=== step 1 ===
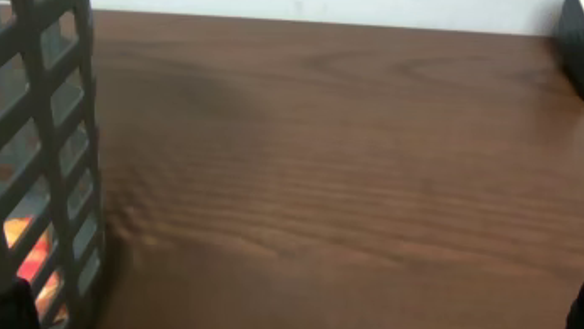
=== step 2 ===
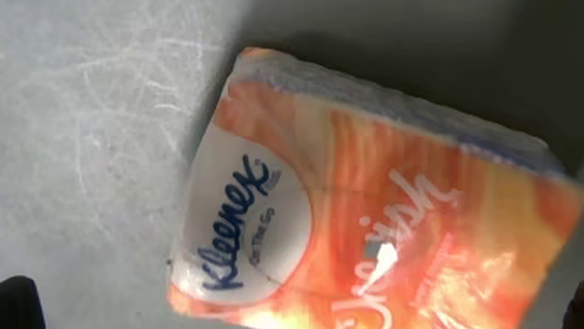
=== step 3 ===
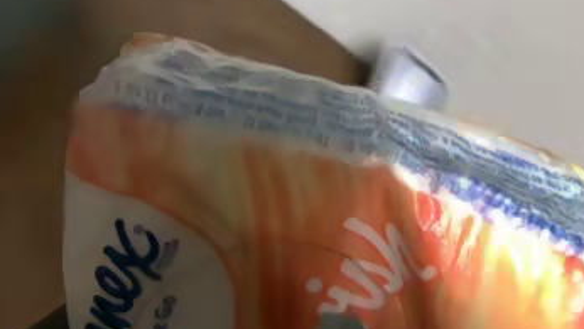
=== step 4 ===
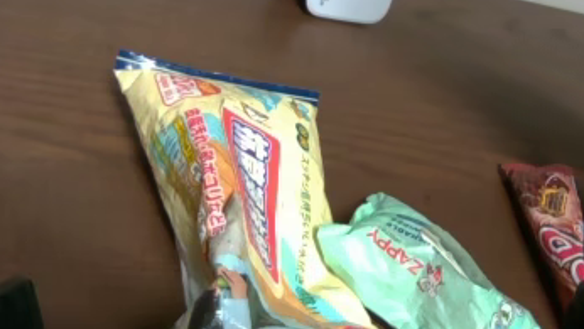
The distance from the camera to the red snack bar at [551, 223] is 14 inches.
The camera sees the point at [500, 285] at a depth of 13 inches.
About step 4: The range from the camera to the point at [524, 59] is 23 inches.
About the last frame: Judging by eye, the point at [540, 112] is 20 inches from the camera.
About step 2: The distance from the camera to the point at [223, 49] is 5 inches.
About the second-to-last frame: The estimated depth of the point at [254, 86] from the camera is 3 inches.
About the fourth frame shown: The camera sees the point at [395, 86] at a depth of 18 inches.
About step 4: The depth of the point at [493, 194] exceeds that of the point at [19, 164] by 4 inches.
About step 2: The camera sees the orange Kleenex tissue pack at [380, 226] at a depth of 4 inches.
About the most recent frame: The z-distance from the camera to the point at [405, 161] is 16 inches.
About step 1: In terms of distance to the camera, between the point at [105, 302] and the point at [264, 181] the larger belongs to the point at [264, 181].
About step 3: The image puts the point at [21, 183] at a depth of 16 inches.
